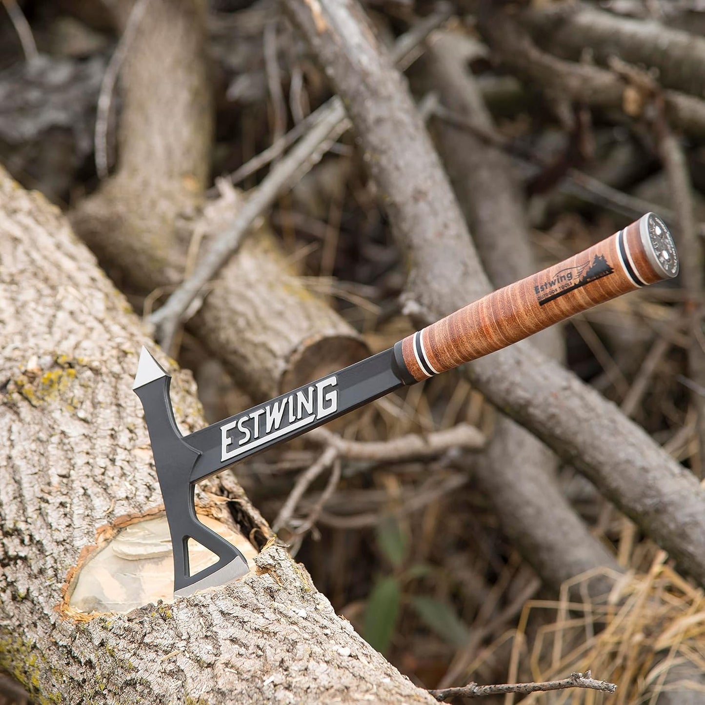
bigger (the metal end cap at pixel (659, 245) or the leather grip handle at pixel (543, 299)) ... The leather grip handle
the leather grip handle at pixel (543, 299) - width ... 3.3 cm
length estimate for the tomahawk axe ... 39.6 cm
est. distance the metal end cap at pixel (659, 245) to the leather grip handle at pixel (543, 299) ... 7.9 cm
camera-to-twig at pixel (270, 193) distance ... 117.1 cm
